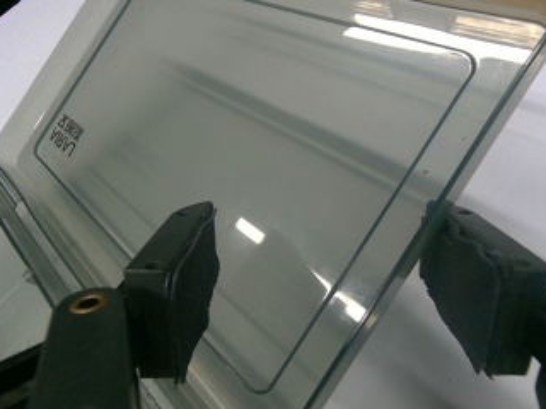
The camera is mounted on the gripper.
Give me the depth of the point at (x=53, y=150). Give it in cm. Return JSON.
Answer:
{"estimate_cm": 23.9}
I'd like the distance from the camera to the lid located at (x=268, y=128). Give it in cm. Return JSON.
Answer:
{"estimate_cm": 18.3}
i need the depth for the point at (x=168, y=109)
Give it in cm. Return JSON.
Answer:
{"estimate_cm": 21.8}
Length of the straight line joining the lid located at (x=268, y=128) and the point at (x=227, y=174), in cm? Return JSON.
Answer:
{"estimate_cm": 3.1}
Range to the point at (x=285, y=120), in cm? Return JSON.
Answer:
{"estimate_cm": 18.2}
